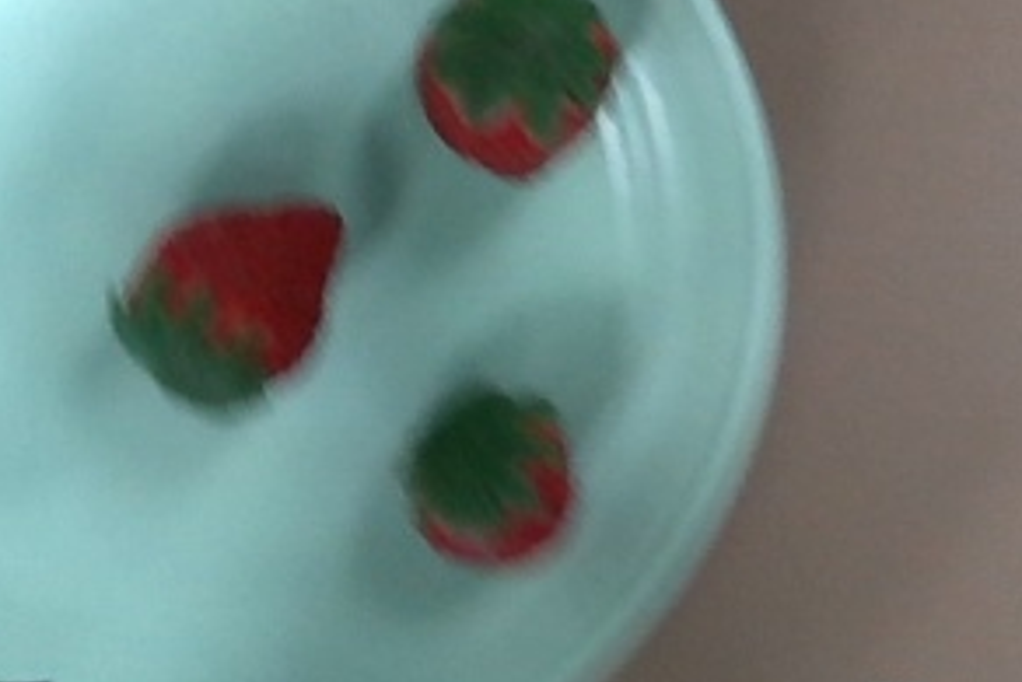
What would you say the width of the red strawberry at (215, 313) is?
0.028 m, roughly.
